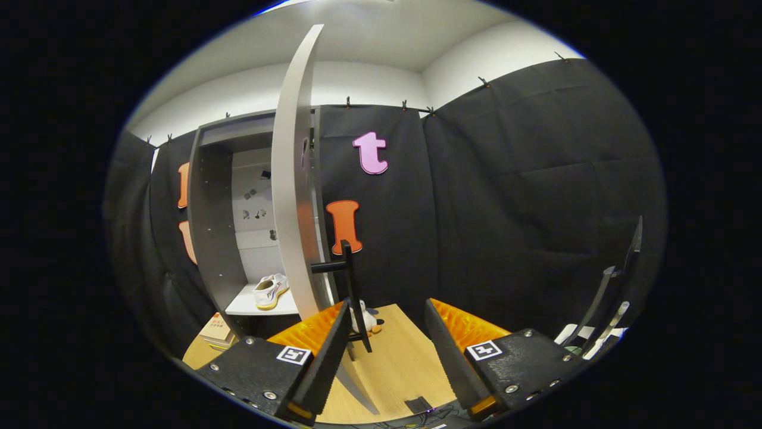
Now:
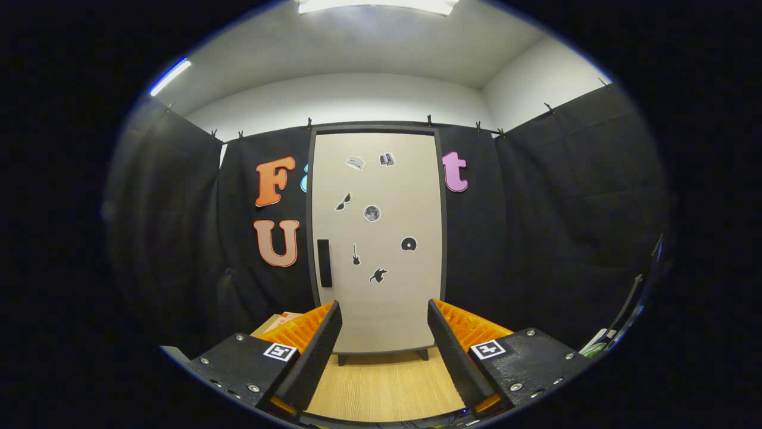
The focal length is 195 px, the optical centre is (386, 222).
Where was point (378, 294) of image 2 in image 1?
hidden
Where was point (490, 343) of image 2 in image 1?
on the gripper
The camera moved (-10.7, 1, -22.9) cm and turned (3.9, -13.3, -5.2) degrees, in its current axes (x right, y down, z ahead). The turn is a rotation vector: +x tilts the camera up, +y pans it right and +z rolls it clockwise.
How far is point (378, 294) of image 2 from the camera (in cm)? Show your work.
Match in image 1: hidden, so can't triangulate
Estimated depth: about 51.5 cm
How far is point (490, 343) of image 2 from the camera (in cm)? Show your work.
Match in image 1: it moves with the camera, so can't triangulate
Estimated depth: about 6.8 cm
